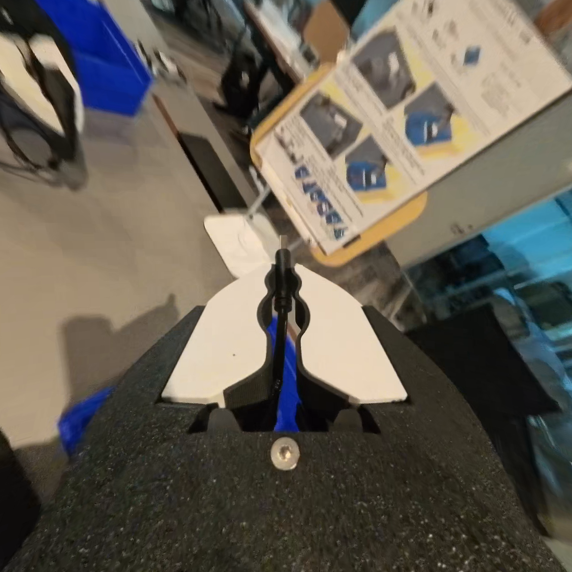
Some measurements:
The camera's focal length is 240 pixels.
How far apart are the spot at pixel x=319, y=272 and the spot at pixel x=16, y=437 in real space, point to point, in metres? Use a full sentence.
The vector from the spot at pixel x=319, y=272 to the spot at pixel x=16, y=437 has a length of 1.98 m.

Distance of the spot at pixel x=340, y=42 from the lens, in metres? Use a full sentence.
The camera sees the spot at pixel x=340, y=42 at a depth of 1.53 m.

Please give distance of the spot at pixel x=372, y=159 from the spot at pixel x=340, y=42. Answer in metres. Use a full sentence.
The spot at pixel x=340, y=42 lies at a distance from the spot at pixel x=372, y=159 of about 1.71 m.

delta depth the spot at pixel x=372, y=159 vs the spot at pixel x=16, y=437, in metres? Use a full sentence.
From the viewpoint, the spot at pixel x=372, y=159 is farther than the spot at pixel x=16, y=437 by approximately 0.20 m.

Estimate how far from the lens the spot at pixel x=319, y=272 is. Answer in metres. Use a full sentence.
The spot at pixel x=319, y=272 lies at roughly 2.13 m from the camera.

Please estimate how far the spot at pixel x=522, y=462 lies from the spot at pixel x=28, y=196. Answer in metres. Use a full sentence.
The estimated distance from the spot at pixel x=28, y=196 to the spot at pixel x=522, y=462 is 4.42 m.

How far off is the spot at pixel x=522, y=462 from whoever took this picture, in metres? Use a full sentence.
The range from the camera to the spot at pixel x=522, y=462 is 2.75 m.

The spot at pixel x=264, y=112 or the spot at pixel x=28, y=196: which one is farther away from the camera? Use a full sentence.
Comparing the spot at pixel x=264, y=112 with the spot at pixel x=28, y=196, the object at greater depth is the spot at pixel x=264, y=112.

